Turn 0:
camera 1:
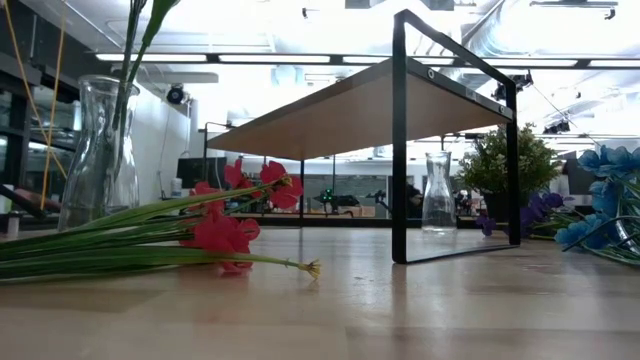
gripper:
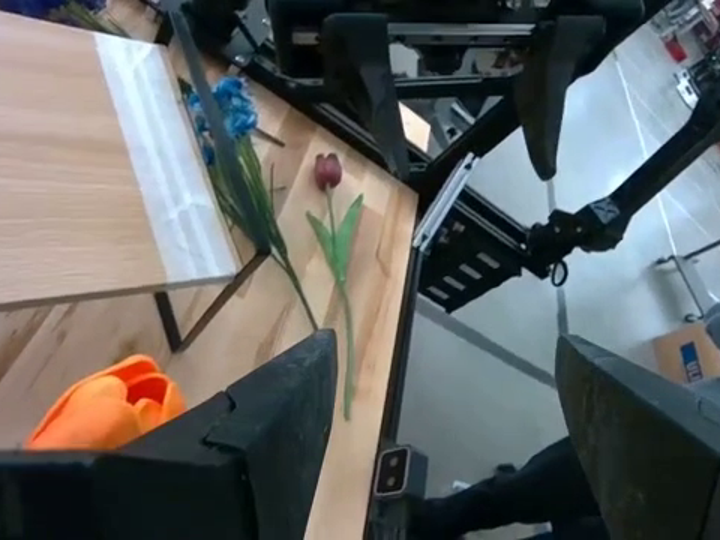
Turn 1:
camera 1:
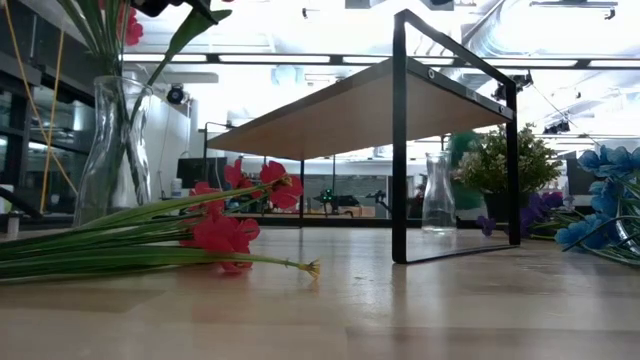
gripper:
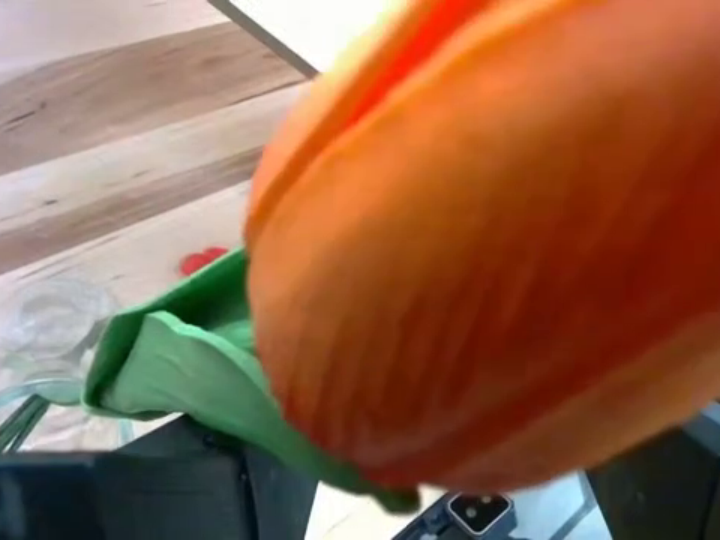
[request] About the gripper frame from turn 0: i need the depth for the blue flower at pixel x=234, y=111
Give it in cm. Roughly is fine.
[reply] ~50 cm
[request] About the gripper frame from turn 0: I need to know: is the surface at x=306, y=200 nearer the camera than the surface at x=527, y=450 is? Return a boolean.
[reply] True
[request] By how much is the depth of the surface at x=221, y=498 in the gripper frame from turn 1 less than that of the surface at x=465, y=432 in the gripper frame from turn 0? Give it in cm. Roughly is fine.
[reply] 167 cm
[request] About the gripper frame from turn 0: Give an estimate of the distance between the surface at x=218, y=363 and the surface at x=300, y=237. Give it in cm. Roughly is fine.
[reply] ~18 cm
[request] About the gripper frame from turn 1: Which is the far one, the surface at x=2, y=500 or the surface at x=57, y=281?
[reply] The surface at x=57, y=281
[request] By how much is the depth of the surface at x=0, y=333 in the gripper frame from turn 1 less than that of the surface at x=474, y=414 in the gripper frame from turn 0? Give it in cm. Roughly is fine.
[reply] 153 cm
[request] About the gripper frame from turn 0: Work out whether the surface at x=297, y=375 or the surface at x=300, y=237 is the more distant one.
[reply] The surface at x=300, y=237
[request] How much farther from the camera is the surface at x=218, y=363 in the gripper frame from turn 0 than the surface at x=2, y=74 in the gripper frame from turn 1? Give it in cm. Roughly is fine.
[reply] 20 cm
